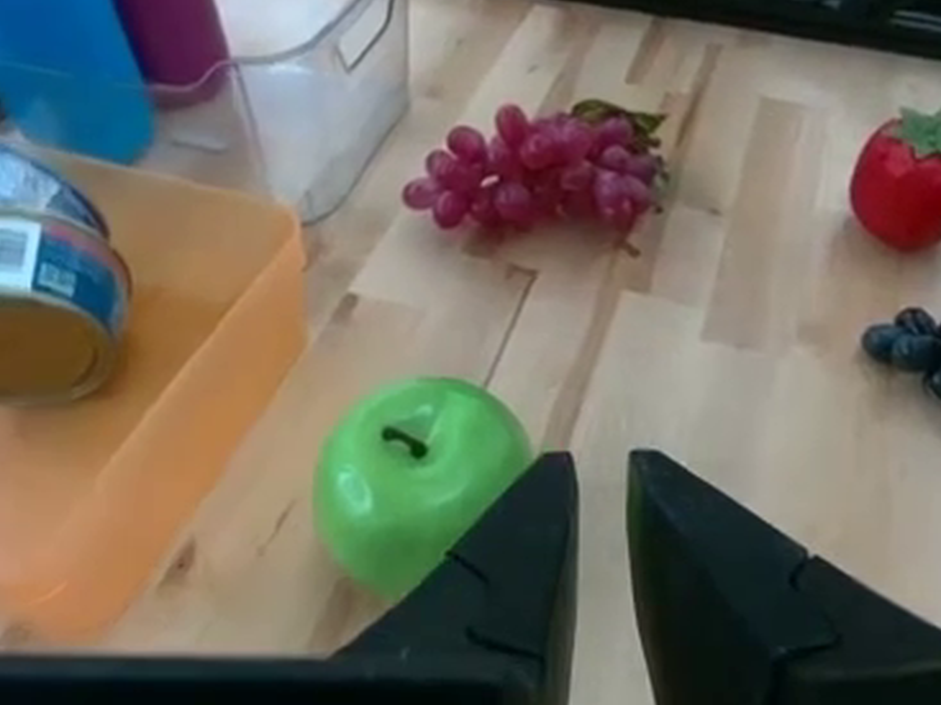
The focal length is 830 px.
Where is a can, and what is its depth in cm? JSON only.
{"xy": [14, 303], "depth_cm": 31.6}
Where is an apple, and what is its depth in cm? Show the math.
Location: (429, 452)
Edges: (331, 551), (483, 391)
Size in pixels = √((483 - 331)² + (551 - 391)²) = 221 px
Actual size ≈ 7.4 cm
Depth = focal length · actual size / size in pixels = 830 · 7.4 / 221 = 27.8 cm
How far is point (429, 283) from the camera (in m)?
0.423
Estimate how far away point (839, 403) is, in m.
0.374
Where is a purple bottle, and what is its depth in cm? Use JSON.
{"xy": [173, 34], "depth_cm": 44.9}
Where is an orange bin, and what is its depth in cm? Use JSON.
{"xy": [24, 506], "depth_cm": 33.7}
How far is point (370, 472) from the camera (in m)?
0.270
